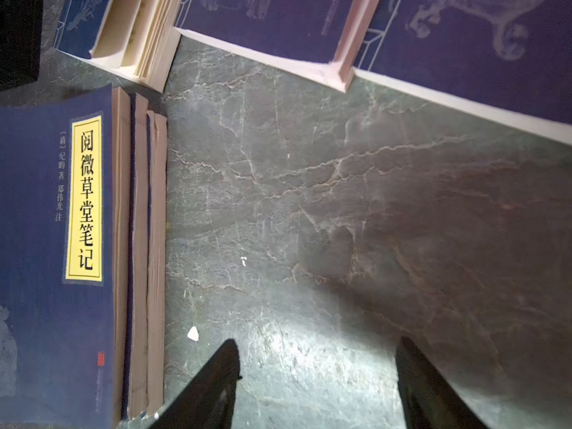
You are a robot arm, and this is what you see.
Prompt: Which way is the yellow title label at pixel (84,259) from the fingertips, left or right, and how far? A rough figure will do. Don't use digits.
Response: left six inches

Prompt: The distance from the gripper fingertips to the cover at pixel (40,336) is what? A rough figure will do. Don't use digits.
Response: eight inches

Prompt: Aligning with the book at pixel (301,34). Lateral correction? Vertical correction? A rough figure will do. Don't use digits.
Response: left zero inches, up four inches

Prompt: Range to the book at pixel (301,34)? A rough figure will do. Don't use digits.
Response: five inches

